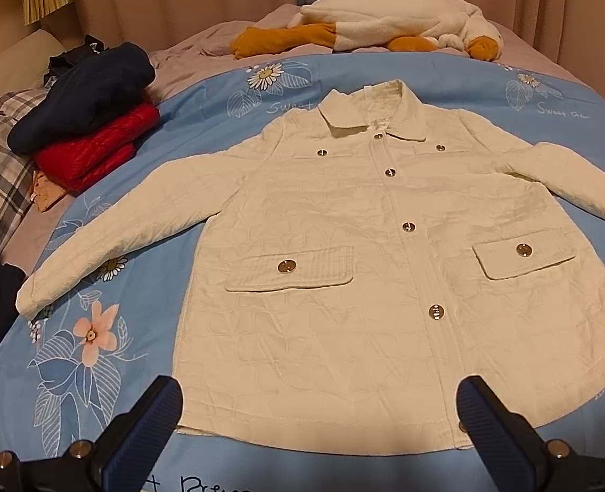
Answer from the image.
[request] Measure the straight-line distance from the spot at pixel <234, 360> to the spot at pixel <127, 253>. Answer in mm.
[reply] Approximately 246 millimetres.
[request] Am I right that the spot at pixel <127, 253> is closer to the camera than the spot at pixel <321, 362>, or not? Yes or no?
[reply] No.
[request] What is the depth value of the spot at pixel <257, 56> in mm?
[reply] Approximately 731 millimetres.
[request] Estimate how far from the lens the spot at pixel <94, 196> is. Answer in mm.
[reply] Approximately 518 millimetres.
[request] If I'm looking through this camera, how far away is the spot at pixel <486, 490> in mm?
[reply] Approximately 167 millimetres.
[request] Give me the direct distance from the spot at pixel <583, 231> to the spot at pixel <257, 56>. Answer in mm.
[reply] Approximately 781 millimetres.
